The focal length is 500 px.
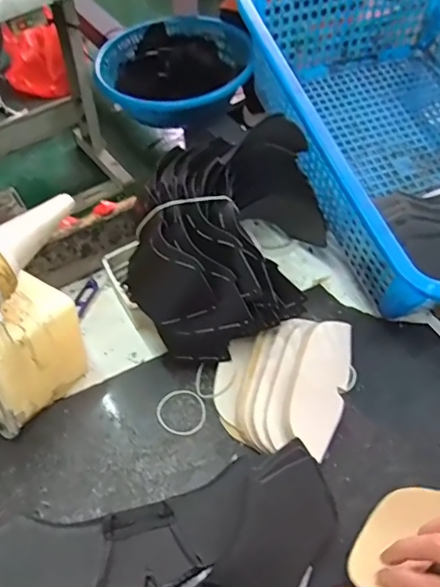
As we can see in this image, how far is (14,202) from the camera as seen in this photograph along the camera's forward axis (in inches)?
72.61

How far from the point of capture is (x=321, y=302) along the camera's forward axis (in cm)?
62.9

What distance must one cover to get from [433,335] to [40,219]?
454 mm

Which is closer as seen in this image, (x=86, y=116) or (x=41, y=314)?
(x=41, y=314)

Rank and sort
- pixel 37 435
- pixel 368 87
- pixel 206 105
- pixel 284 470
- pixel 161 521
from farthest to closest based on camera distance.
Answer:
pixel 206 105, pixel 368 87, pixel 37 435, pixel 161 521, pixel 284 470

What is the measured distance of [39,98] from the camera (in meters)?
2.389

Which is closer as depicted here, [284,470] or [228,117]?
[284,470]

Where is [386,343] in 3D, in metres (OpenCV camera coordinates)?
(0.193, 0.061, 0.591)

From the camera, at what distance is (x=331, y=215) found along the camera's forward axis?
2.031 feet

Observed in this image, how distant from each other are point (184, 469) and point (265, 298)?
193 millimetres

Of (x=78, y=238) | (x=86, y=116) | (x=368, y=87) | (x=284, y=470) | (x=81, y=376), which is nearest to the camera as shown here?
(x=284, y=470)

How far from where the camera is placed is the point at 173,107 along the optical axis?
5.568 feet

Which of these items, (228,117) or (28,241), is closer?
(28,241)

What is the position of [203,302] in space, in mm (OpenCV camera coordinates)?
(-17, 11, 514)

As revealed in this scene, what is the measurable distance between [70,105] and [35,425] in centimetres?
174.8

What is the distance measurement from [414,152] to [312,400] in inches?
16.17

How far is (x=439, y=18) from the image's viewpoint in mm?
793

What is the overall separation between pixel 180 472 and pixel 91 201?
1.578 metres

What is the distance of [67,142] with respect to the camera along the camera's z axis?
2084mm

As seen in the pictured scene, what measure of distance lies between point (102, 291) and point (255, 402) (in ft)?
0.921

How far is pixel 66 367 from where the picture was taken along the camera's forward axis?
549mm

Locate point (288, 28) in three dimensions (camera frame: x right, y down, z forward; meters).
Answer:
(0.092, -0.358, 0.733)

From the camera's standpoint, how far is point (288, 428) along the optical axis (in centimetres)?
49.1
